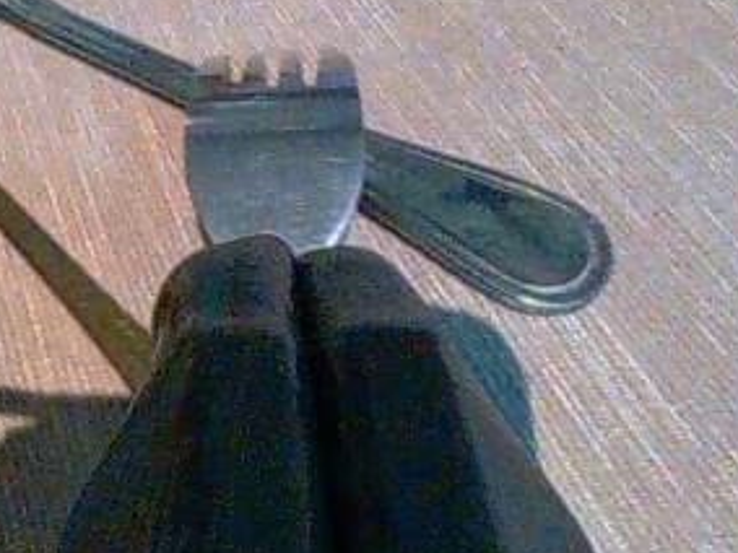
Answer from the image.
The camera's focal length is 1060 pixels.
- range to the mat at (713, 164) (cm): 17.8
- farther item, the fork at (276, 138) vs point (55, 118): point (55, 118)
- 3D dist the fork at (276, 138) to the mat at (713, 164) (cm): 7.2
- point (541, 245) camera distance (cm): 16.6
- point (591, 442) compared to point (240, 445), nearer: point (240, 445)
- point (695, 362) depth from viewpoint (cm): 15.7
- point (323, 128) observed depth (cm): 15.5
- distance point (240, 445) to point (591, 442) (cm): 8.8
